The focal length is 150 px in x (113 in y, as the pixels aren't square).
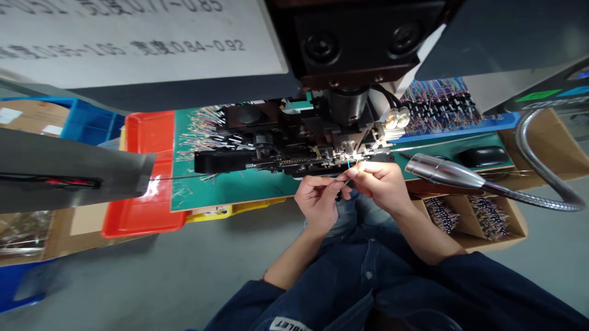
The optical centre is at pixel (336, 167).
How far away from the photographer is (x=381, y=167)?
0.22 m

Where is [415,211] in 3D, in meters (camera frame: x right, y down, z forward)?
(0.128, 0.096, 0.236)

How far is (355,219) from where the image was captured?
0.45m

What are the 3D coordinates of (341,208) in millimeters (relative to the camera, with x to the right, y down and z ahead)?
(12, 153, 406)

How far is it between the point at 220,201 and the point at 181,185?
0.12 meters

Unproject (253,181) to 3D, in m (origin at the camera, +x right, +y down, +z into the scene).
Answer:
(-0.197, 0.044, 0.340)

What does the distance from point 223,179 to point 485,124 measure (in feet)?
2.17

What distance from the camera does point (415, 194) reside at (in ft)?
2.78

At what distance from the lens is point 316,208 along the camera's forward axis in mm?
235

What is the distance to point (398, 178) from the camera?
21.8 cm

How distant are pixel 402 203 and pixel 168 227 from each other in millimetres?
724

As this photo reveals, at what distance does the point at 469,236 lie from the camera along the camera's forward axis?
2.972 ft

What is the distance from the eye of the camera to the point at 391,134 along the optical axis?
0.21m

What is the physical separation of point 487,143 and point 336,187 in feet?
1.38

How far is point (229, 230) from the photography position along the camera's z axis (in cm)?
107.0

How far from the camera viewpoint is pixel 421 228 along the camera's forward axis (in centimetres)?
25.3
